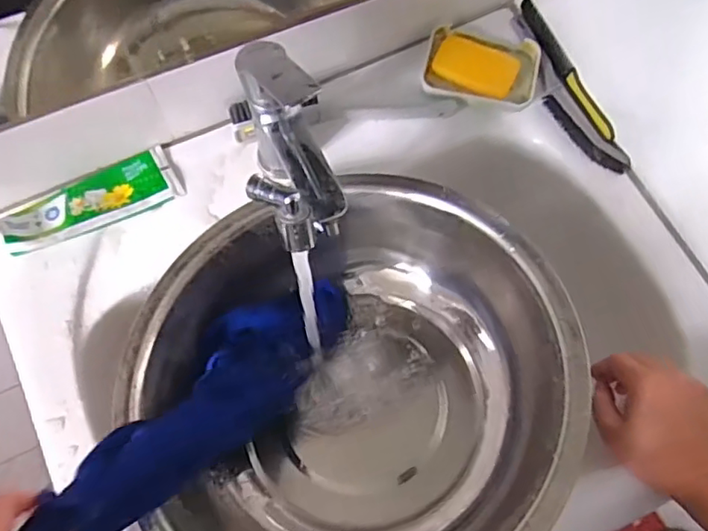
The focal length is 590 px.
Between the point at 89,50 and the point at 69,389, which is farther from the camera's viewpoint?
the point at 89,50

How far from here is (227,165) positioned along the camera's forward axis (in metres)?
0.603

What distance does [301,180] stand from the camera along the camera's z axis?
18.72 inches

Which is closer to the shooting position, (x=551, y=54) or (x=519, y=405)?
(x=519, y=405)

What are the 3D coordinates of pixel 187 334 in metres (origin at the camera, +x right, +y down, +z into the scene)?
(-0.160, 0.066, 0.567)

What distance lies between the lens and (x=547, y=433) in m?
0.463

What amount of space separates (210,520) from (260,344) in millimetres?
165

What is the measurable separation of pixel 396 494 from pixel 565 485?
0.212 metres

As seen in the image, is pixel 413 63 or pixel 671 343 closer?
pixel 671 343

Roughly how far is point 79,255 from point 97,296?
0.042 meters

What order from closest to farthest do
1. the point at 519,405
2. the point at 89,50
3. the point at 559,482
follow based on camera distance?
the point at 559,482
the point at 519,405
the point at 89,50

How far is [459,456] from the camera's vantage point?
57.0cm

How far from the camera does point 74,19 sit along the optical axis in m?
0.561

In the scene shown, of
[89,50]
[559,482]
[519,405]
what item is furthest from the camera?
[89,50]

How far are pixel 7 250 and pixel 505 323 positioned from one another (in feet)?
1.489

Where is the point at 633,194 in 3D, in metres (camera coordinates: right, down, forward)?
(0.274, -0.069, 0.583)

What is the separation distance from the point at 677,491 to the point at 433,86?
0.429 m

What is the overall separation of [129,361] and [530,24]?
0.524 meters

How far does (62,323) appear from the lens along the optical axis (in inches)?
21.19

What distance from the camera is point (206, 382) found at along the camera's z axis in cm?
53.7

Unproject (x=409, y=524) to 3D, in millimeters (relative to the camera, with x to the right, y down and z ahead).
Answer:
(48, 226, 510)

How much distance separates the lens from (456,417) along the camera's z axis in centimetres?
57.5

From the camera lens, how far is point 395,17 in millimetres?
589
